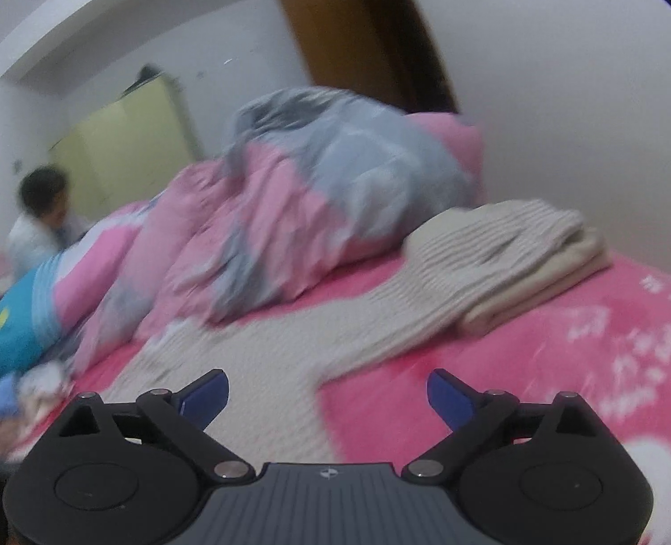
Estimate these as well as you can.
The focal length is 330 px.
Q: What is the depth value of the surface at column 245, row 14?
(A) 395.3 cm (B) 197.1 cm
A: (B)
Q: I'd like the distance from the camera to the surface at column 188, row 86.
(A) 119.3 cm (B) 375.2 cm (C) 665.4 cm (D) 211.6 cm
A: (D)
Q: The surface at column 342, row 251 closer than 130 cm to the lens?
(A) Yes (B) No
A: (A)
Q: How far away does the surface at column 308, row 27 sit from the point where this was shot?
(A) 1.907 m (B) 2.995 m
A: (A)
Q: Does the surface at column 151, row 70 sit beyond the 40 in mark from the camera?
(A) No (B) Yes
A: (B)
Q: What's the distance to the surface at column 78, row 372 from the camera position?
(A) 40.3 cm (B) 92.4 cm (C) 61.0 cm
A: (C)
